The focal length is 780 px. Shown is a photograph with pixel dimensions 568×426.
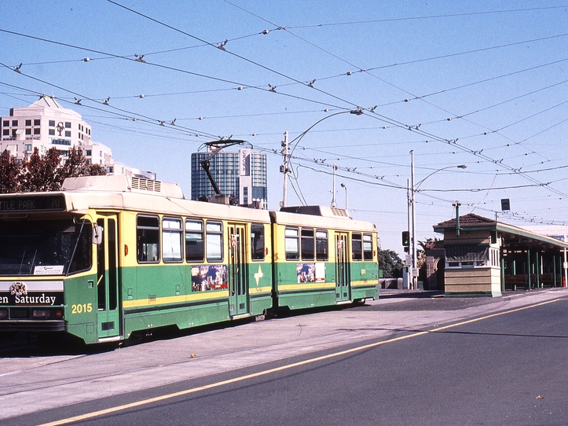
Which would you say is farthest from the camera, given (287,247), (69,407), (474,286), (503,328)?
(474,286)

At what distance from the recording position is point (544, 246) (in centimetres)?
5157

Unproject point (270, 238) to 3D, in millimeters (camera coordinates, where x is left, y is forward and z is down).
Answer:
(370, 21802, 709)

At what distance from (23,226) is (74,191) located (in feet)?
3.70

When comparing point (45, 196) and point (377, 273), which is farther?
point (377, 273)

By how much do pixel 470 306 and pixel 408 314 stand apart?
4725 mm

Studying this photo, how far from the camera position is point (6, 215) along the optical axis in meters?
14.6

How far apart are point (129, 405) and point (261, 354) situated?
4997 mm

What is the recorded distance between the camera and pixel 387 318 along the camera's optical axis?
21893mm

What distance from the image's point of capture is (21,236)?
47.9 feet

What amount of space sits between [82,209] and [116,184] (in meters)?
1.85

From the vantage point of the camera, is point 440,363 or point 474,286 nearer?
point 440,363

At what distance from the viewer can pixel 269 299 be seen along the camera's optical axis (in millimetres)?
21490

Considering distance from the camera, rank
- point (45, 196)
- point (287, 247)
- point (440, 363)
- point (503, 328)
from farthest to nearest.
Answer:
point (287, 247)
point (503, 328)
point (45, 196)
point (440, 363)

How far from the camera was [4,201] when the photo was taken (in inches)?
578

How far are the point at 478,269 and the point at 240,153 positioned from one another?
26.9 m

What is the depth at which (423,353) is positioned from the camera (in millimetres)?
13163

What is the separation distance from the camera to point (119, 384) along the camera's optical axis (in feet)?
35.1

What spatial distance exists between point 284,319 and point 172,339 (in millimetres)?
5491

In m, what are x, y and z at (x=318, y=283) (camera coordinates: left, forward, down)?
(-1.08, 24.40, 2.19)

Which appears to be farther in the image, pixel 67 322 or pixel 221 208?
pixel 221 208

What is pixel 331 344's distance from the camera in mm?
15202

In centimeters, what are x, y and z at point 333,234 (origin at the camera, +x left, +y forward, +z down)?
(-162, 2559, 71)
